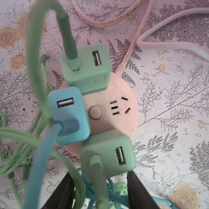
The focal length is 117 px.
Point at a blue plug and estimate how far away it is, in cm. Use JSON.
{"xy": [69, 116], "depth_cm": 8.8}
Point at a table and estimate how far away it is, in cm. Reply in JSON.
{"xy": [192, 126], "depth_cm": 16.6}
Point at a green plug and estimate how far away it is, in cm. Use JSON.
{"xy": [107, 155], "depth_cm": 9.0}
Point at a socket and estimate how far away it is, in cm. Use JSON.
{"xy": [119, 124], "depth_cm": 13.0}
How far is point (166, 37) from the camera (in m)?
0.18
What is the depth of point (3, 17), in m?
0.17
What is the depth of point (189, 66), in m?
0.18
